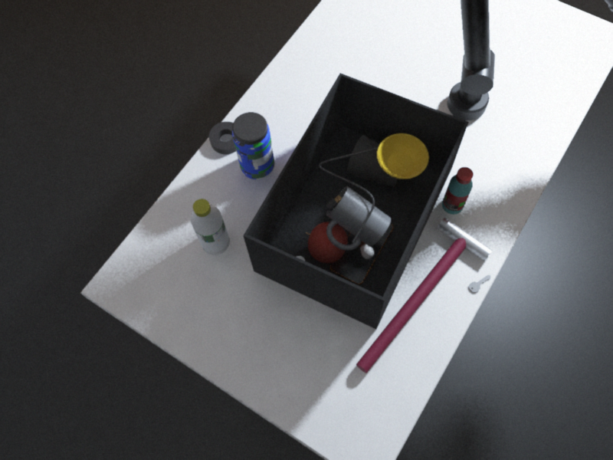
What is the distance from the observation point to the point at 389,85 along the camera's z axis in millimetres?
1379

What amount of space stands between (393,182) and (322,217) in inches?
6.12

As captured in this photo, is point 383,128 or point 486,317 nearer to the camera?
point 383,128

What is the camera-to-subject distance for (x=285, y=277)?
1.137m

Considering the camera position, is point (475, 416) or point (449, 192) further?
point (475, 416)

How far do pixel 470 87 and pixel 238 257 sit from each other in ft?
1.884

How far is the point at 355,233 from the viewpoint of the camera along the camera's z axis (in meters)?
1.126

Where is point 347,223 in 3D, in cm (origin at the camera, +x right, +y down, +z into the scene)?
(7.4, -1.2, 111.5)

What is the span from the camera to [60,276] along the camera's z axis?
6.134 ft

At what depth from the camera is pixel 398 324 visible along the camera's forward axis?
112.6 centimetres

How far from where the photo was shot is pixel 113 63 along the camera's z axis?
2.203m

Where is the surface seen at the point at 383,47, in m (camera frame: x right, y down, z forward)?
(0.177, -0.419, 1.424)

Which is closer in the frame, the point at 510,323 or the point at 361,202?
the point at 361,202

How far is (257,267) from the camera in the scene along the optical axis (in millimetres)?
1173

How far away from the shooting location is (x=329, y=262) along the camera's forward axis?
45.92 inches

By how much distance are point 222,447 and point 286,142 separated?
850 mm

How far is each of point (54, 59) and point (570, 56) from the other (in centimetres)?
172.1
